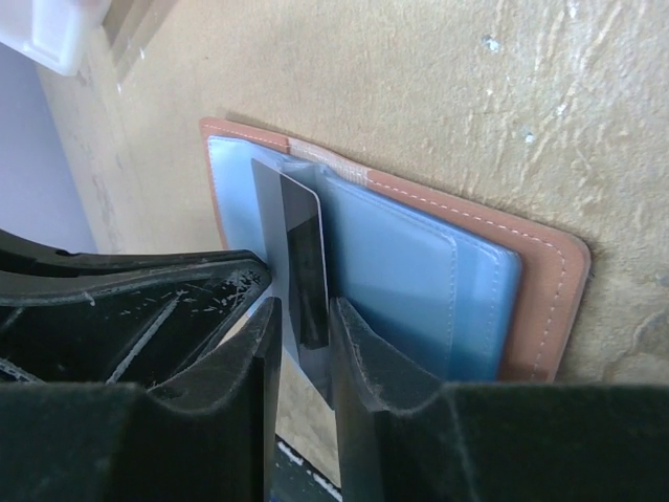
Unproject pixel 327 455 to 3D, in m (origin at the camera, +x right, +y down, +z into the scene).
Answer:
(-0.004, 0.100, 0.220)

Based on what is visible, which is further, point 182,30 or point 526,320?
point 182,30

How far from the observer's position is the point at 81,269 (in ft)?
0.556

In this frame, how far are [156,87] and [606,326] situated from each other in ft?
0.801

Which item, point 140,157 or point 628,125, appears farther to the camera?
point 140,157

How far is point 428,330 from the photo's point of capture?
4.92 inches

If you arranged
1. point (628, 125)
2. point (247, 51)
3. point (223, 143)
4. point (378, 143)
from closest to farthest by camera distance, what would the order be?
point (628, 125)
point (378, 143)
point (247, 51)
point (223, 143)

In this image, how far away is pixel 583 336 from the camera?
0.314ft

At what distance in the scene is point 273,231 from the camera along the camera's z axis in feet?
0.563

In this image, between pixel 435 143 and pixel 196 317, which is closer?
pixel 435 143

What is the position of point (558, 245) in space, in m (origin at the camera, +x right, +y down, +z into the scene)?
(0.044, -0.001, 0.092)

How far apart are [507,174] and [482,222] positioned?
0.042ft

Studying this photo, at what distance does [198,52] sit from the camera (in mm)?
195

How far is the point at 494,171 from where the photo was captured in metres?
0.100

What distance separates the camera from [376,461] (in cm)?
6.2

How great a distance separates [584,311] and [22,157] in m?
0.771

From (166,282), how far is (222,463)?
0.376 ft

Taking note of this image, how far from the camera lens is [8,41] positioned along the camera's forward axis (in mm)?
266

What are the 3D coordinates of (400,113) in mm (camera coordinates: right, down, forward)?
(16, -34, 116)

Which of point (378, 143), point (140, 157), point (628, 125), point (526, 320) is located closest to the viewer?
point (628, 125)

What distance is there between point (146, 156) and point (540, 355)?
28.4 cm

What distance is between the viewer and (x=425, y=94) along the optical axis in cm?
10.8

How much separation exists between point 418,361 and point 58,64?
28.5 centimetres
